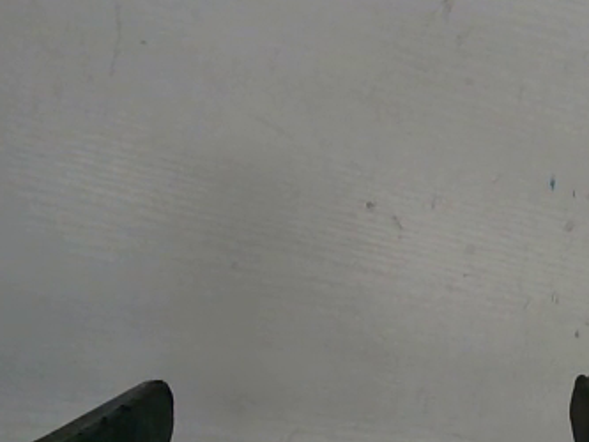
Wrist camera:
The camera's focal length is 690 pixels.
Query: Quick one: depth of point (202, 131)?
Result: approx. 10.3 inches
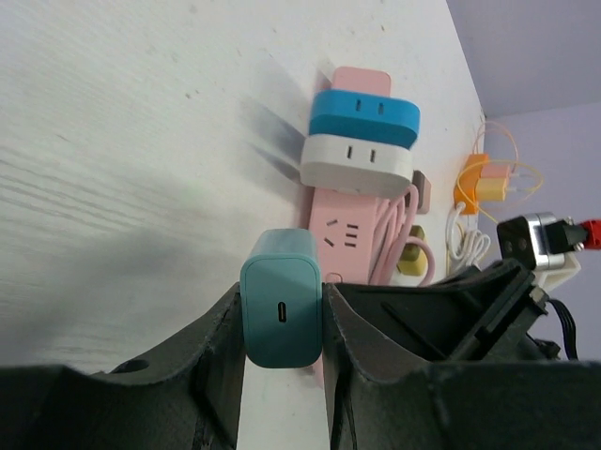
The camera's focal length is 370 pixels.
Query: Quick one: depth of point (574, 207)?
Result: approx. 29.1 inches
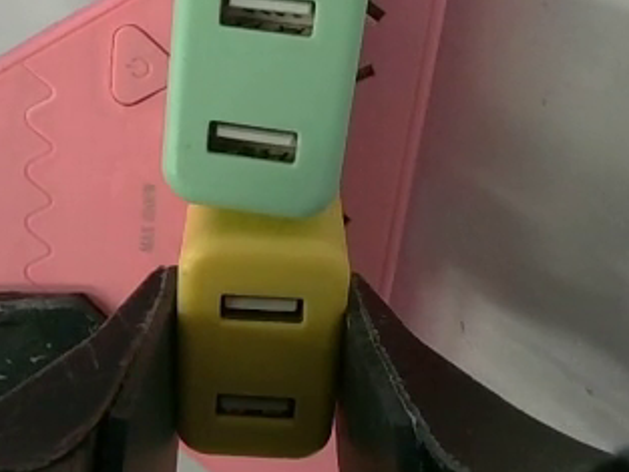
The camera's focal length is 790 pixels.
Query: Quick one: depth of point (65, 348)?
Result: approx. 6.7 inches
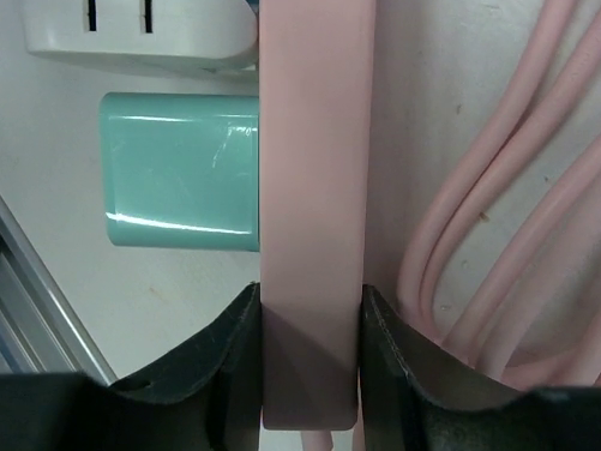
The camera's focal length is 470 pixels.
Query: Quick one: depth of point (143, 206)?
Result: approx. 5.0 inches
